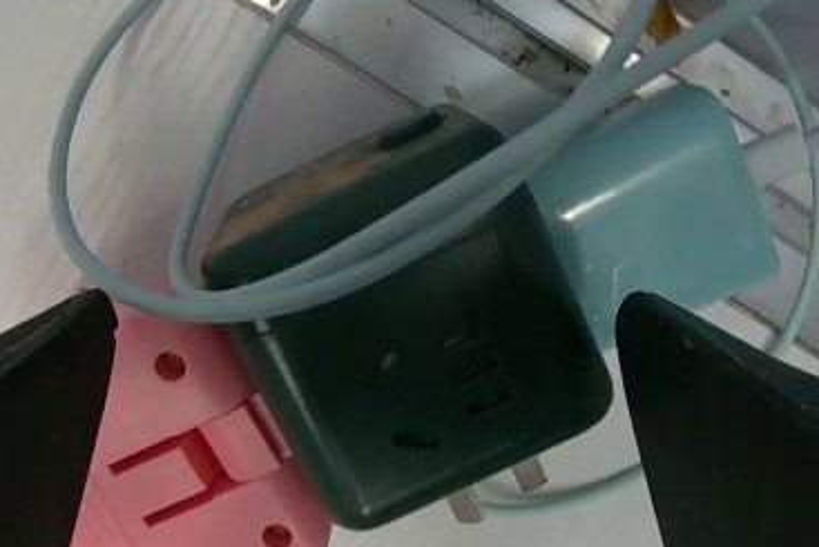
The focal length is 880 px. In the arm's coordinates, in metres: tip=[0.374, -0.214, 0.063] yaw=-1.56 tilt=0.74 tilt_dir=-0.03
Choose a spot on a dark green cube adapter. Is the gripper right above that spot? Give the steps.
Dark green cube adapter: pixel (422, 385)
Where the gripper would land: (364, 316)
Error right in the picture ~ 0.009 m
Error up in the picture ~ -0.009 m
Picture right, in the arm's axes = (cos(yaw), sin(yaw)) = (cos(-1.56), sin(-1.56)) = (0.011, -1.000)
Picture up, in the arm's axes = (-sin(yaw), cos(yaw)) = (1.000, 0.011)
Move = error right * picture right + error up * picture up = 0.009 * (0.011, -1.000) + (-0.009) * (1.000, 0.011) = (-0.009, -0.009) m
Goal = tip + move = (0.374, -0.214) + (-0.009, -0.009) = (0.365, -0.223) m
Length of the move = sqrt((-0.009)**2 + (-0.009)**2) = 0.013 m
Lined up (within 0.02 m)? 0.013 < 0.02, so yes
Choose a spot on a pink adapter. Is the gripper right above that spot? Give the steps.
Pink adapter: pixel (204, 525)
Where the gripper would land: (364, 316)
Error right in the picture ~ -0.031 m
Error up in the picture ~ -0.045 m
Picture right, in the arm's axes = (cos(yaw), sin(yaw)) = (cos(-1.56), sin(-1.56)) = (0.011, -1.000)
Picture up, in the arm's axes = (-sin(yaw), cos(yaw)) = (1.000, 0.011)
Move = error right * picture right + error up * picture up = -0.031 * (0.011, -1.000) + (-0.045) * (1.000, 0.011) = (-0.045, 0.031) m
Goal = tip + move = (0.374, -0.214) + (-0.045, 0.031) = (0.329, -0.183) m
Length of the move = sqrt((-0.045)**2 + 0.031**2) = 0.055 m
Lined up (within 0.02 m)? 0.055 >= 0.02, so no
